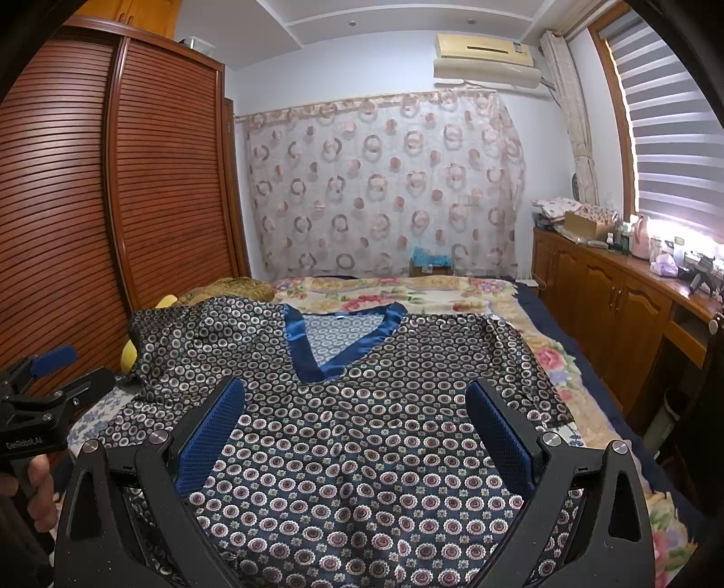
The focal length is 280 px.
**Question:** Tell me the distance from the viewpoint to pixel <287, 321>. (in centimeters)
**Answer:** Around 49.2 cm.

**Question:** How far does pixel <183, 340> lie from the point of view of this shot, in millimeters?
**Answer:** It's about 395 mm away.

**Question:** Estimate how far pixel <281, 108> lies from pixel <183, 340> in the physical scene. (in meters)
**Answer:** 2.311 m

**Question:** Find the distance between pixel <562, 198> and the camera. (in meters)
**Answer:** Roughly 1.668 m from the viewpoint.

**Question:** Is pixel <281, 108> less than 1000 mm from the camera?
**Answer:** No

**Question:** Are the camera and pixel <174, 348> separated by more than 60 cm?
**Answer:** No

